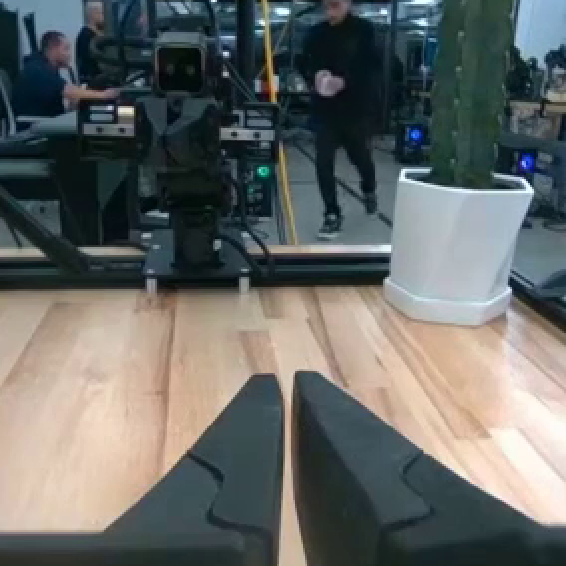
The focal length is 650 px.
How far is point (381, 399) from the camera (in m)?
0.511
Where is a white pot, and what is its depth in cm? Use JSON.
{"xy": [455, 232], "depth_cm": 62.3}
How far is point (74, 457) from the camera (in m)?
0.436
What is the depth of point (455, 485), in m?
0.067
